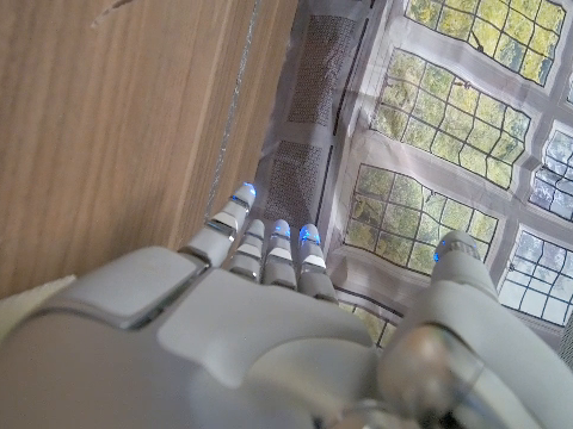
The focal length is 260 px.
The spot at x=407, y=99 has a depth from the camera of 51.4 cm.
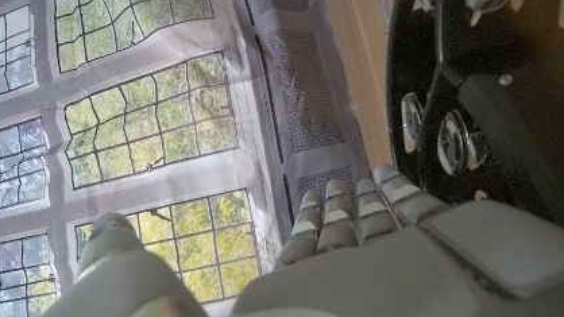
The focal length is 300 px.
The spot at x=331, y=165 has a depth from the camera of 52.3 cm.
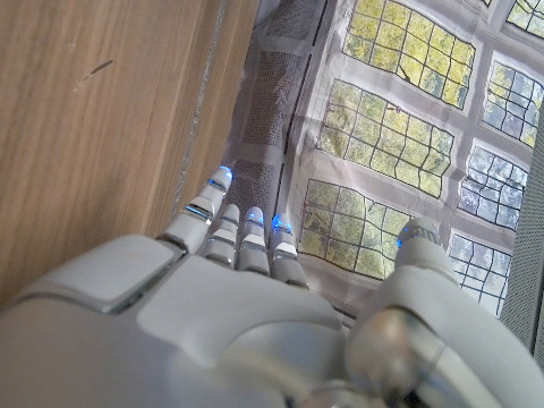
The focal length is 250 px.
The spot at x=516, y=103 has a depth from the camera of 66.4 cm.
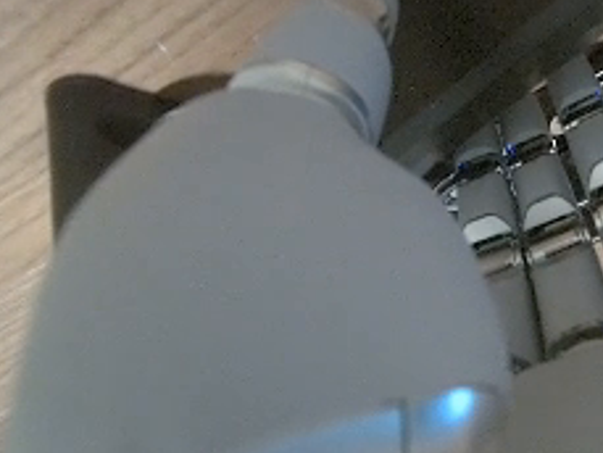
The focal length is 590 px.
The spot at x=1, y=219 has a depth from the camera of 22.3 cm.
